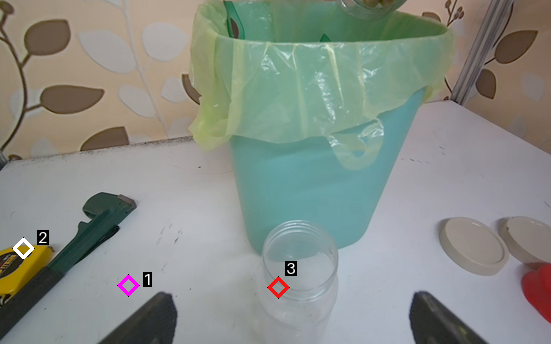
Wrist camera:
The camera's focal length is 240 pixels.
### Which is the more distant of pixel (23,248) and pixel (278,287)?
pixel (23,248)

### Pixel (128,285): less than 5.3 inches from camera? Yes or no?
No.

